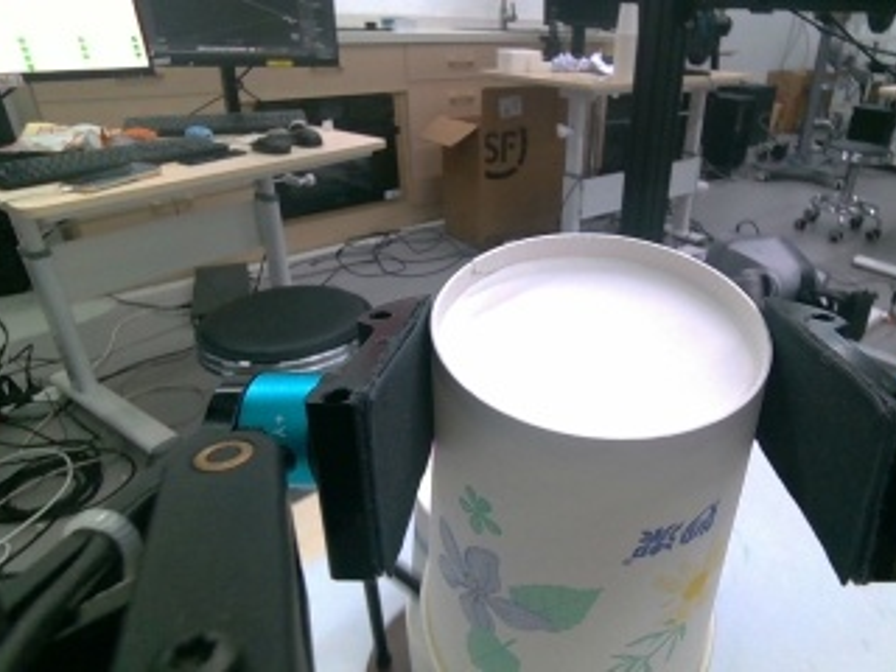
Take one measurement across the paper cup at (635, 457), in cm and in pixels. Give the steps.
Real span: about 4.7 cm
Opposite edges: (435, 449), (746, 462)
Apparent span = sqrt((746 - 435)^2 + (462 - 449)^2) = 311 px
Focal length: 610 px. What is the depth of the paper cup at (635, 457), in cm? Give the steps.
Depth = focal length * real span / apparent span = 610 * 4.7 / 311 = 9.2 cm
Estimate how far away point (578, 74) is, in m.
2.203
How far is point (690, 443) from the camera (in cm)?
7.9
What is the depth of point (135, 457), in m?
1.385
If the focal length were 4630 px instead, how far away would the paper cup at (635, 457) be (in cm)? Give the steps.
Depth = focal length * real span / apparent span = 4630 * 4.7 / 311 = 70.0 cm
